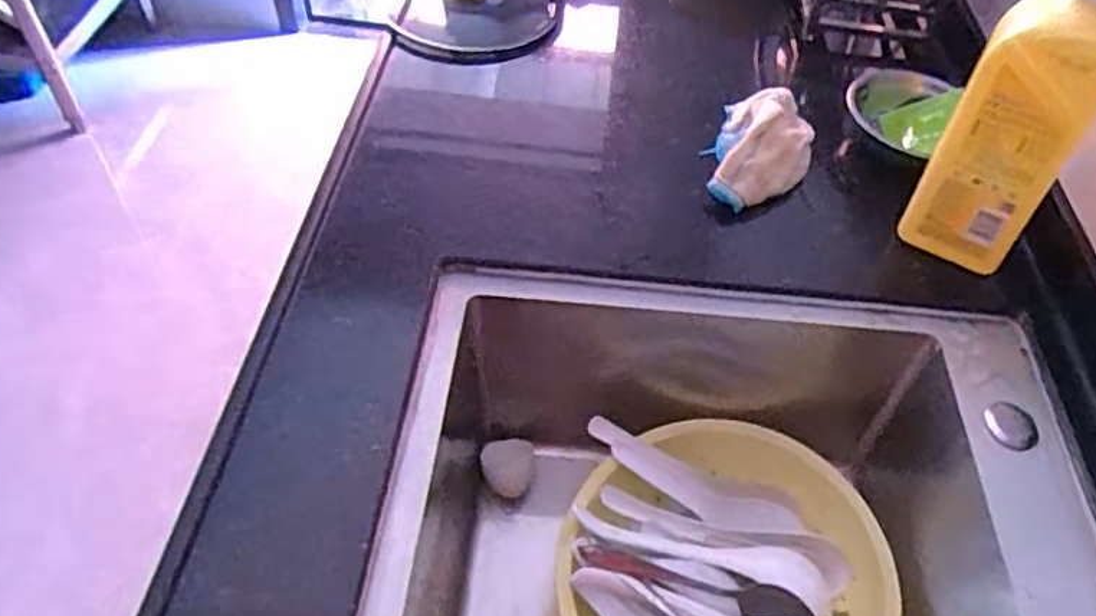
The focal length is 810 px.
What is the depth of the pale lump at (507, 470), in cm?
68.2
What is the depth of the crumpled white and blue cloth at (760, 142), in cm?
69.2
